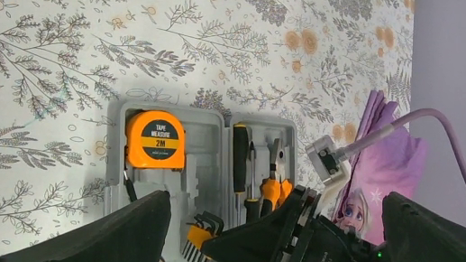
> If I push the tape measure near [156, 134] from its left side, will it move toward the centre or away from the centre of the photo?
toward the centre
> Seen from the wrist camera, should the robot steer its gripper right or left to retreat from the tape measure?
right
